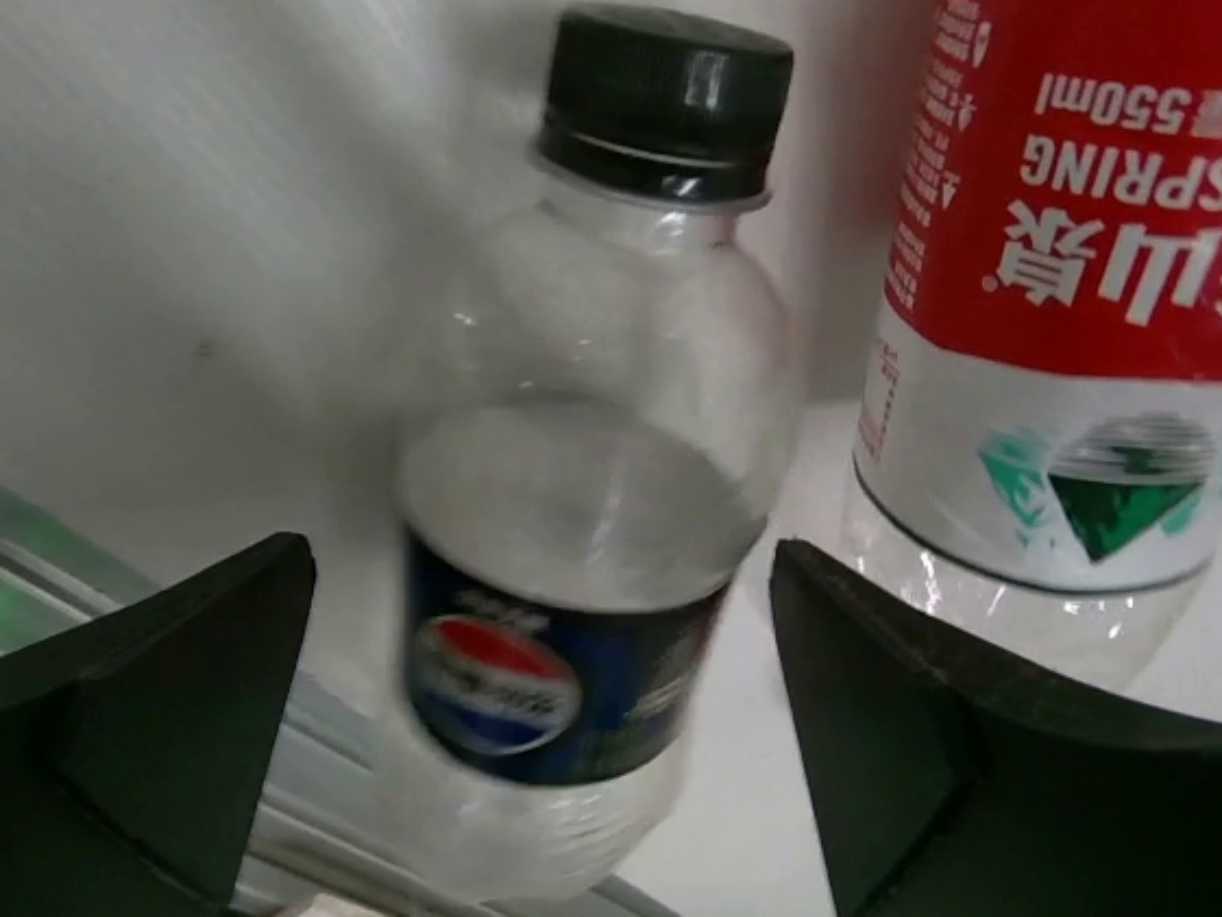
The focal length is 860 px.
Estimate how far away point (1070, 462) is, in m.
0.123
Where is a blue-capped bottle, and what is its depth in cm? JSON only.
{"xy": [595, 451], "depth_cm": 11.5}
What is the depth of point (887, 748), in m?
0.093
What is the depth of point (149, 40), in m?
0.116
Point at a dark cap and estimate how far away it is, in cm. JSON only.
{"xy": [663, 107], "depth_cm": 10.4}
